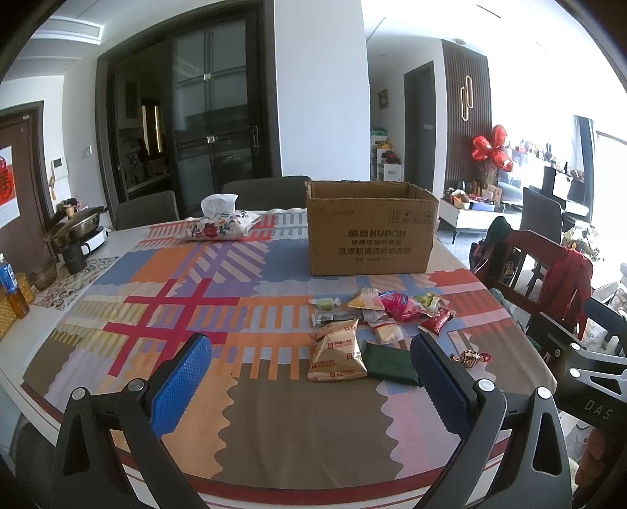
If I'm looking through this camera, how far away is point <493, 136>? approx. 1835mm
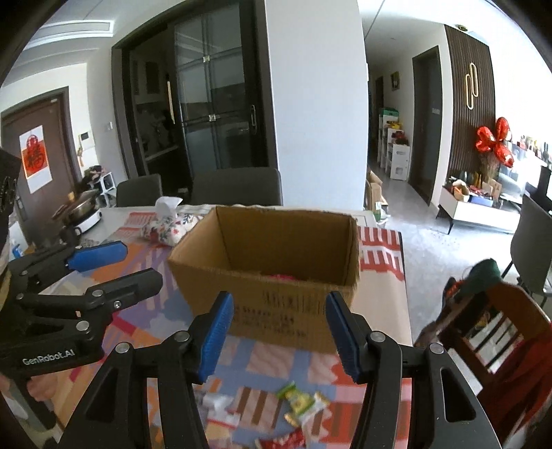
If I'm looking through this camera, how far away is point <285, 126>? approx. 1207mm
